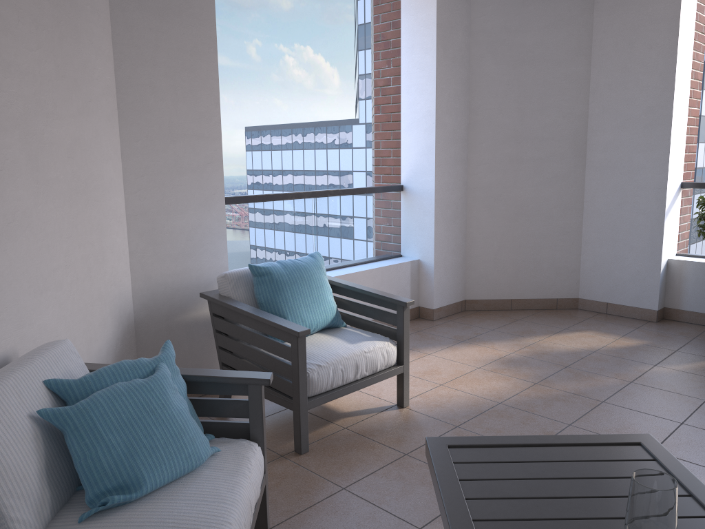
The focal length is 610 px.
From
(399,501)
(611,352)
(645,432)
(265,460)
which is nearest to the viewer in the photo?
(265,460)

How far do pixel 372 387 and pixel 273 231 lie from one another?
1293 mm

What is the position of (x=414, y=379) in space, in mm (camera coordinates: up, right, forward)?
(-700, 376, 3728)

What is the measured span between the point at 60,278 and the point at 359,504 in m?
1.46

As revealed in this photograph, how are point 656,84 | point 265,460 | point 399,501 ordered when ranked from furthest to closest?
1. point 656,84
2. point 399,501
3. point 265,460

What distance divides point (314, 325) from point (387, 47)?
278cm

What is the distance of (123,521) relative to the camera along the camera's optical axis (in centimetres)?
160

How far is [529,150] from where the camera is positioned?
200 inches

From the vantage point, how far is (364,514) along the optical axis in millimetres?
2329

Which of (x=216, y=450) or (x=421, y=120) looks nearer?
(x=216, y=450)

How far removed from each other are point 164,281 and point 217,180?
636 millimetres

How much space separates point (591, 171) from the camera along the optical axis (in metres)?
5.09

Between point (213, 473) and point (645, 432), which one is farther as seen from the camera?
point (645, 432)

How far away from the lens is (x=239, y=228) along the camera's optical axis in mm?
3977

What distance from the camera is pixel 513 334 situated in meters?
4.62

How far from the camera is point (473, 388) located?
11.7 feet

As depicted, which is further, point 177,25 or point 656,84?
point 656,84

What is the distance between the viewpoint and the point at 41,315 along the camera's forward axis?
2.22 metres

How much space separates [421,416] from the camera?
3197mm

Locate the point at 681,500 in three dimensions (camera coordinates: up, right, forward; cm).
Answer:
(-60, 84, 157)

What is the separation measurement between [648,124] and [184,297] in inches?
146

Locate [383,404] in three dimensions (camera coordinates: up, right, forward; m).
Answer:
(-0.77, 0.17, 3.35)

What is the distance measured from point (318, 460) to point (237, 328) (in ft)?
2.49
